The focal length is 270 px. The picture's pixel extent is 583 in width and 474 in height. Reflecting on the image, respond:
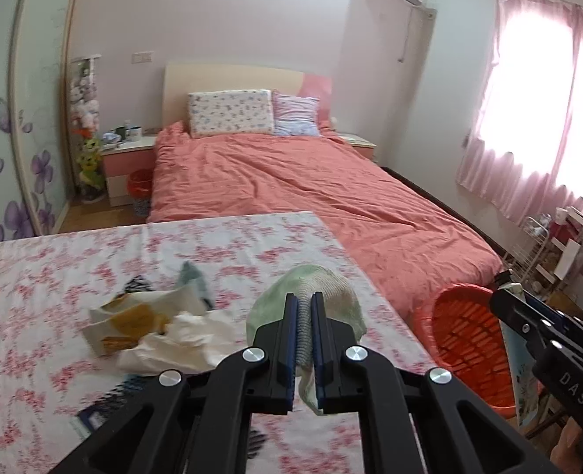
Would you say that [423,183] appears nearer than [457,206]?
No

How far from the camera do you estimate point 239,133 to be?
194.2 centimetres

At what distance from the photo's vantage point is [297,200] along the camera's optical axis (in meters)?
1.22

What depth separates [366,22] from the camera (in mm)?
2062

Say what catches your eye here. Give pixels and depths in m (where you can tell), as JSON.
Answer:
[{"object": "floral table", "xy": [21, 365]}, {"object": "pale green sock", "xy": [336, 293], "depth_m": 0.121}, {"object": "coral cover", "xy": [306, 185], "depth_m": 1.371}, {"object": "yellow wrapper", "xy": [153, 326], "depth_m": 0.238}, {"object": "nightstand", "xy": [126, 163], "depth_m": 1.656}]

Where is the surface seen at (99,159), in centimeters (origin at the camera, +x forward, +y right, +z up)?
(167.3, -152.3, 59.9)

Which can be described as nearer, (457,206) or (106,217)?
(106,217)

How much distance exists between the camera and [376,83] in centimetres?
255.7

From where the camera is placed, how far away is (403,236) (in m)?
1.06

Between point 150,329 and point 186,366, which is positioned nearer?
point 186,366

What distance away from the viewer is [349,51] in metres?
2.23

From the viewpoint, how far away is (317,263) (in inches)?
17.11

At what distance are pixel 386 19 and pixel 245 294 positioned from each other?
3185 millimetres

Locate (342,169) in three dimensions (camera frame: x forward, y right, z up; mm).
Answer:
(1659, 319, 431)

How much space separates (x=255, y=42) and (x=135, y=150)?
52.30 inches

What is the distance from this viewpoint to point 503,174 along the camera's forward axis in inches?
74.04

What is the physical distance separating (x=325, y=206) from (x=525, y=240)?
202.3cm

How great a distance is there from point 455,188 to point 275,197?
2220 mm
